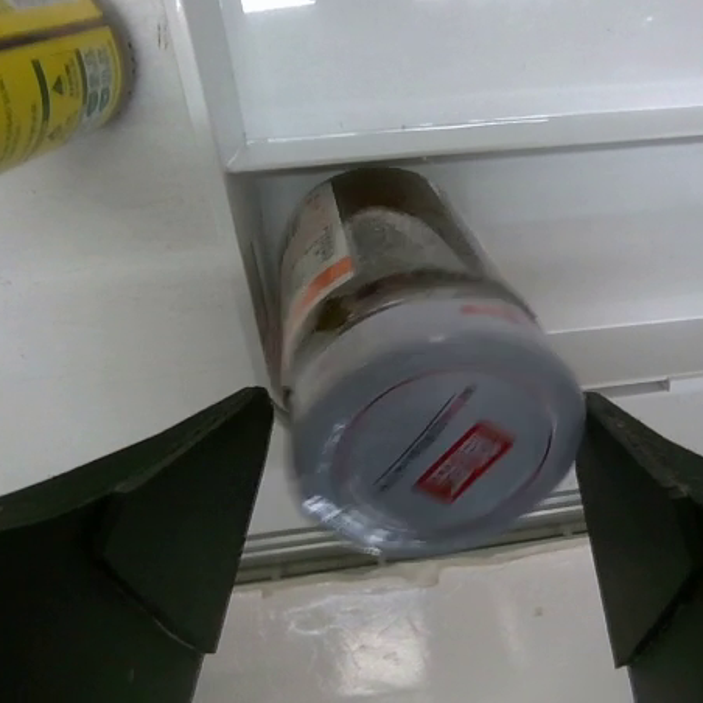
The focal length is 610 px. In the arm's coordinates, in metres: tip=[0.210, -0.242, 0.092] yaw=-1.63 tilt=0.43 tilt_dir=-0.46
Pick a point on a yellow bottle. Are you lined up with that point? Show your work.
Yellow bottle: pixel (41, 61)
Spot straight below the gripper: (417, 404)
Error right in the picture ~ -0.073 m
Error up in the picture ~ 0.077 m
Picture right, in the arm's axes = (cos(yaw), sin(yaw)) = (cos(-1.63), sin(-1.63)) = (-0.059, -0.998)
Picture up, in the arm's axes = (-sin(yaw), cos(yaw)) = (0.998, -0.059)
Move = error right * picture right + error up * picture up = -0.073 * (-0.059, -0.998) + 0.077 * (0.998, -0.059) = (0.081, 0.068) m
New position = tip + move = (0.210, -0.242) + (0.081, 0.068) = (0.291, -0.174) m
Distance to move = sqrt(0.081**2 + 0.068**2) = 0.106 m
Lined up (within 0.02 m)? 0.106 >= 0.02, so no
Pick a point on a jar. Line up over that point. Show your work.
Jar: pixel (436, 408)
Spot straight below the gripper: (417, 404)
Error right in the picture ~ -0.001 m
Error up in the picture ~ 0.025 m
Picture right, in the arm's axes = (cos(yaw), sin(yaw)) = (cos(-1.63), sin(-1.63)) = (-0.059, -0.998)
Picture up, in the arm's axes = (-sin(yaw), cos(yaw)) = (0.998, -0.059)
Move = error right * picture right + error up * picture up = -0.001 * (-0.059, -0.998) + 0.025 * (0.998, -0.059) = (0.025, 0.000) m
New position = tip + move = (0.210, -0.242) + (0.025, 0.000) = (0.235, -0.242) m
Distance to move = sqrt(0.025**2 + 0.000**2) = 0.025 m
Lined up before the move (within 0.02 m)? 0.025 >= 0.02, so no
